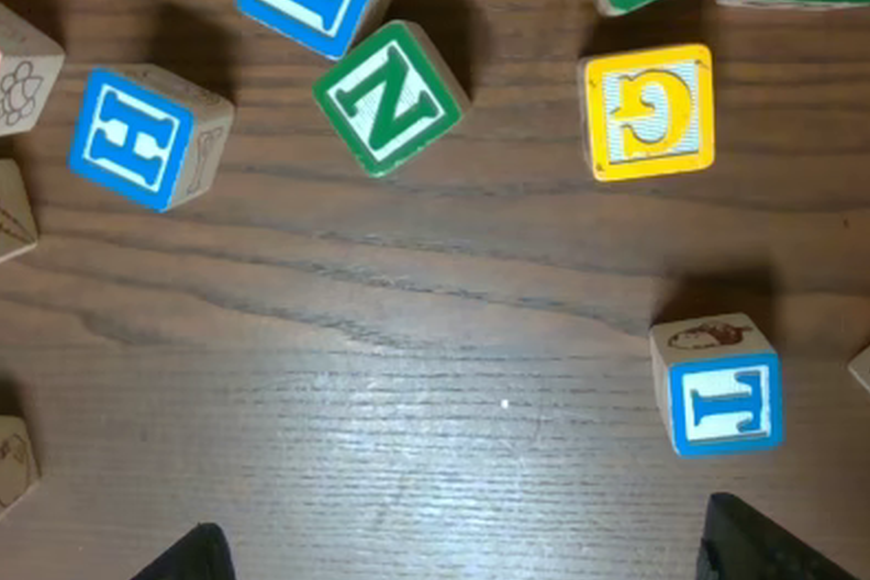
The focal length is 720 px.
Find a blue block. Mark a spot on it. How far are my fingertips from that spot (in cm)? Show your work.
Where the fingertips would meet: pixel (444, 568), depth ≈ 9.5 cm
Blue block: pixel (132, 124), depth ≈ 18.9 cm
Ahead = object depth - fingertip depth = 18.9 - 9.5 = 9.4 cm
Right of the fingertips ≈ -8.3 cm
Down from the fingertips ≈ -8.3 cm
Straight-line distance = √(ahead² + right² + down²) = √(9.4² + (-8.3)² + (-8.3)²) = 15.0 cm
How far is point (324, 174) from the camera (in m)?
0.219
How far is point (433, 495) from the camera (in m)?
0.255
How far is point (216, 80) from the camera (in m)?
0.213
